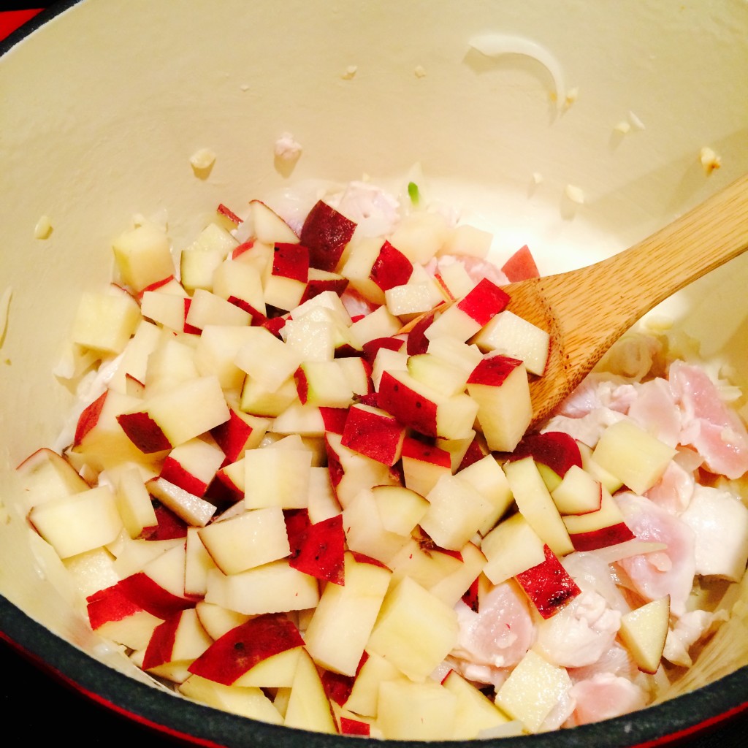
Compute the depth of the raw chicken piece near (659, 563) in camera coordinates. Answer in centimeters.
26.4 centimeters
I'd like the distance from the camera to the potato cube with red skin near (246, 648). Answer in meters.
0.237 meters
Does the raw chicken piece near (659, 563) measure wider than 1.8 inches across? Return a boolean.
False
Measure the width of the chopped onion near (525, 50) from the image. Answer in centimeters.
0.5 centimeters
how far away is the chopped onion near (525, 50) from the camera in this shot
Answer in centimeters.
30.2 centimeters
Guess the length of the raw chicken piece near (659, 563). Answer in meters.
0.035 meters
